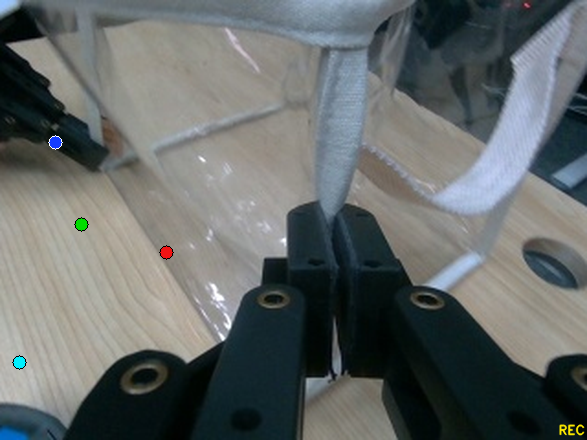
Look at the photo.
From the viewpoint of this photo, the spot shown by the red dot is 11 in away.
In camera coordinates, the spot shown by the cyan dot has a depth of 9 in.
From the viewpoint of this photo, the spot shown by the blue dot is 12 in away.
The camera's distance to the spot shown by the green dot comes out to 11 in.
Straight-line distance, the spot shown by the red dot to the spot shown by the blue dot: 5 in.
